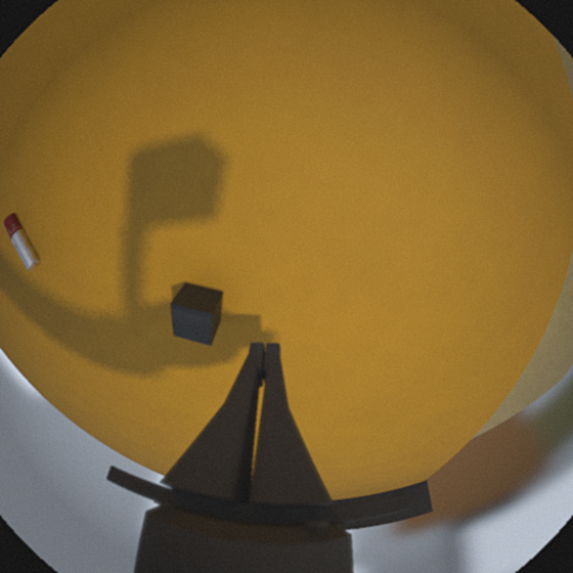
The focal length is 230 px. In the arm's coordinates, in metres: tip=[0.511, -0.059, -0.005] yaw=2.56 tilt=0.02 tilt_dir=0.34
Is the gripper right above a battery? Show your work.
Battery: at (33, 254)
Where the gripper would land: (270, 318)
Offset right in the image ≈ -0.186 m
Offset up in the image ≈ 0.046 m
Image right, in the arm's axes = (cos(yaw), sin(yaw)) = (cos(2.56), sin(2.56)) = (-0.836, 0.549)
Image up, in the arm's axes = (-sin(yaw), cos(yaw)) = (-0.549, -0.836)
Move = offset right × image right + offset up × image up = -0.186 × (-0.836, 0.549) + 0.046 × (-0.549, -0.836) = (0.130, -0.141) m
Target = tip + move = (0.511, -0.059) + (0.130, -0.141) = (0.641, -0.200) m
Distance to move = √(0.130² + (-0.141)²) = 0.192 m
Lined up (within 0.02 m)? 0.192 ≥ 0.02, so no
